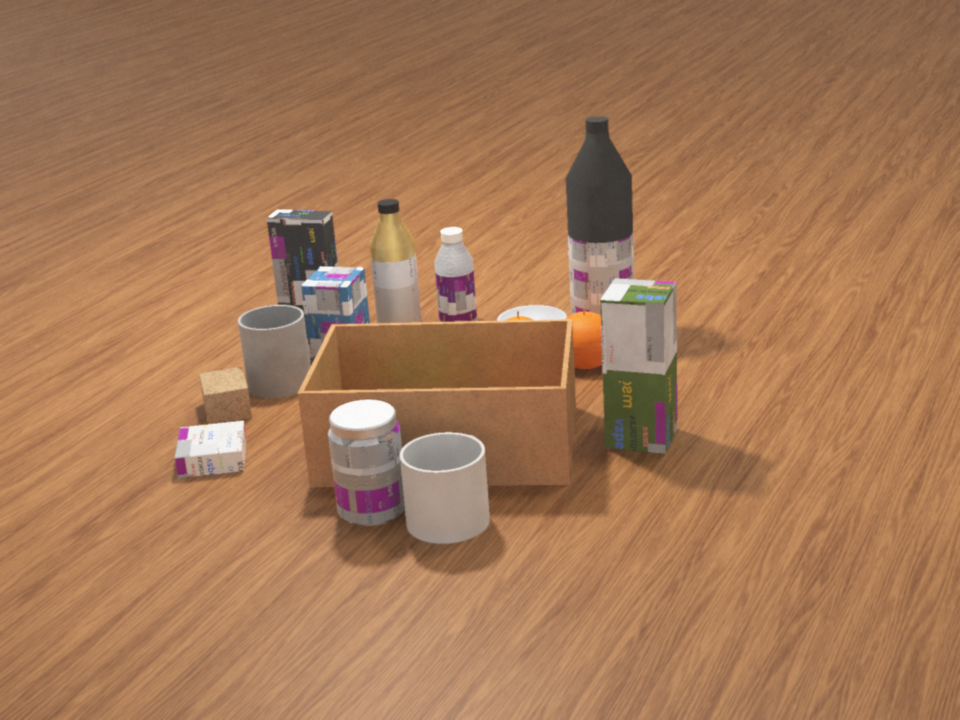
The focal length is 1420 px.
As for the spot at pixel (693, 198) and the bottle at (598, 218), the farther away is the spot at pixel (693, 198).
The z-distance from the camera to the box at (333, 302) is one hundred ninety centimetres.
The distance from the camera to the spot at pixel (364, 307) is one hundred ninety-five centimetres.
Seen from the camera, the spot at pixel (349, 186) lies further off than the spot at pixel (191, 339) by about sixty-seven centimetres.
From the viewpoint of this photo, the spot at pixel (414, 294) is two hundred one centimetres away.
The distance between the camera and the spot at pixel (127, 319) comes out to two hundred sixteen centimetres.
The z-distance from the camera to the spot at pixel (467, 538) is one hundred fifty centimetres.
The straight-line distance between the box at (333, 302) and the bottle at (598, 218) is thirty-seven centimetres.
